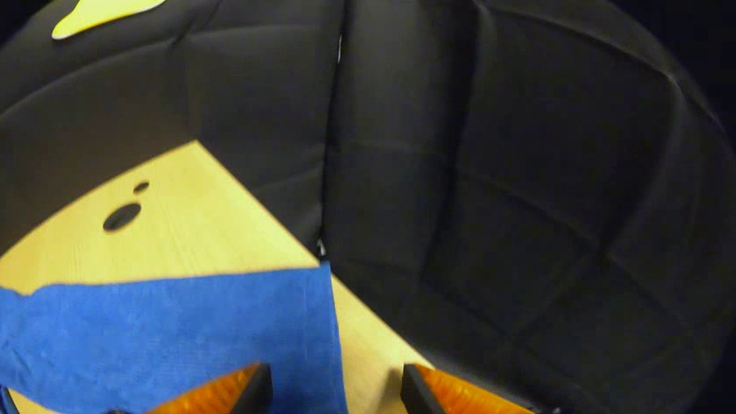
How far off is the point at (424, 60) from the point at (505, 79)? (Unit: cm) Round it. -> 14 centimetres
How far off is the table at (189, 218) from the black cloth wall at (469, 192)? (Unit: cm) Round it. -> 43 centimetres
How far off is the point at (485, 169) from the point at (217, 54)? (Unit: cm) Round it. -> 46 centimetres
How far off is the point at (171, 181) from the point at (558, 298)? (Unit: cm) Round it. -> 66 centimetres
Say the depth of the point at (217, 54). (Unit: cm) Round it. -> 31 centimetres
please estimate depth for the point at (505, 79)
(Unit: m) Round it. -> 0.35 metres
